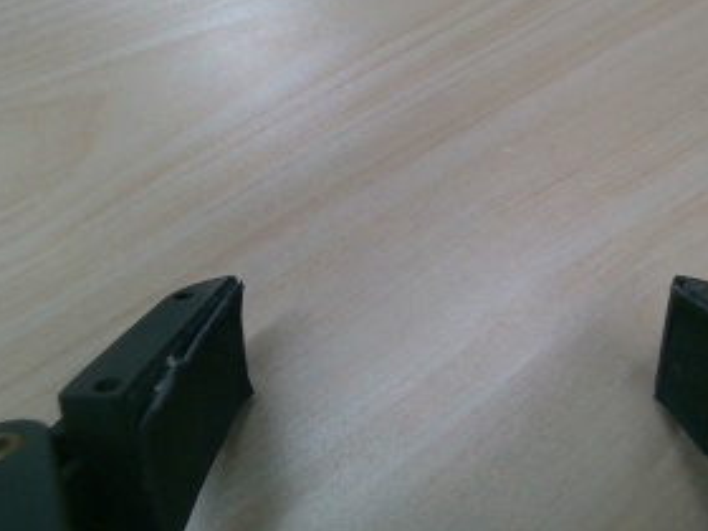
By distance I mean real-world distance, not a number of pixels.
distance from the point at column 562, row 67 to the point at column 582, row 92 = 0.010 m.
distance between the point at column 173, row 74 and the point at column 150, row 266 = 0.059 m.
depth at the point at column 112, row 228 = 0.133 m.
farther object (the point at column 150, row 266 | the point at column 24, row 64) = The point at column 24, row 64.
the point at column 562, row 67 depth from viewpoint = 0.148 m.
